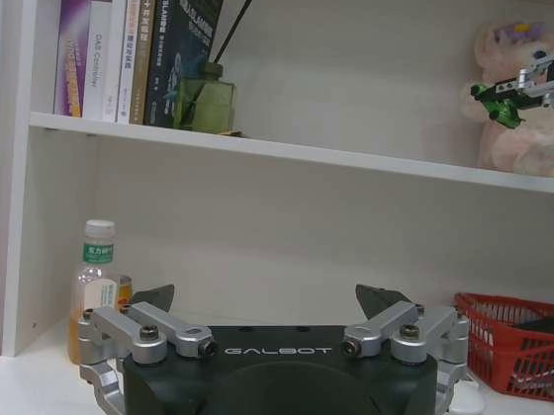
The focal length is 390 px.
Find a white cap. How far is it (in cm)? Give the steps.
Position in the image: (96, 229)
Endpoints: (84, 229), (114, 229)
Span in the image = 114 - 84 = 30 px
Real span ~ 4.0 cm
Distance from the camera = focal length * real span / span in the image = 390 * 4.0 / 30 = 52.0 cm
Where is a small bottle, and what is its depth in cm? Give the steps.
Position in the image: (93, 282)
Endpoints: (72, 290), (117, 294)
Span in the image = sqrt((117 - 72)**2 + (294 - 290)**2) = 45 px
Real span ~ 6.3 cm
Distance from the camera = focal length * real span / span in the image = 390 * 6.3 / 45 = 54.6 cm
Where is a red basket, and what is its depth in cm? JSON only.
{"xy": [517, 361], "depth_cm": 60.6}
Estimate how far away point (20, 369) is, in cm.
52.5
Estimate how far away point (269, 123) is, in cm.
74.4
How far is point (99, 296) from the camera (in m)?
0.546
